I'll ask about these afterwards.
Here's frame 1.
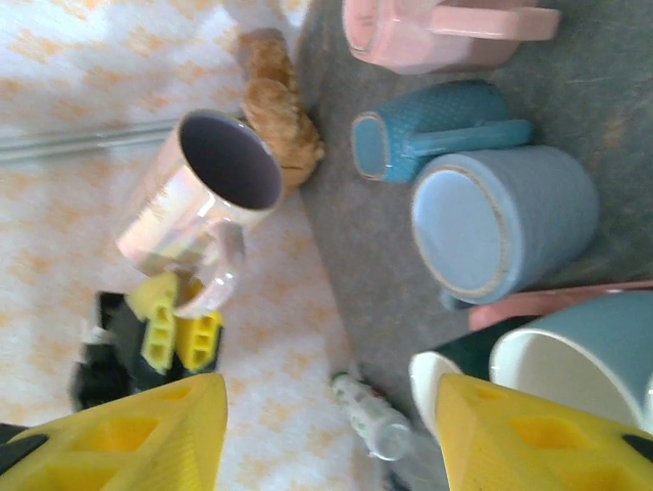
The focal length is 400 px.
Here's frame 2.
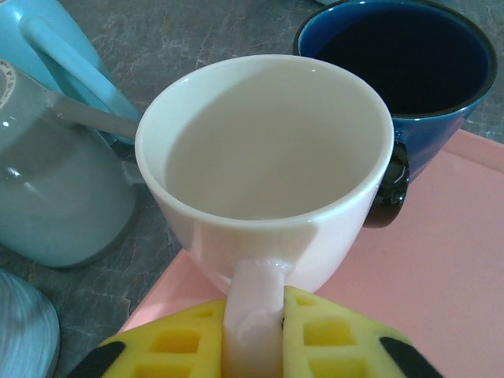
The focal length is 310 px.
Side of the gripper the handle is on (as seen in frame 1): right
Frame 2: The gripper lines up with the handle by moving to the right.
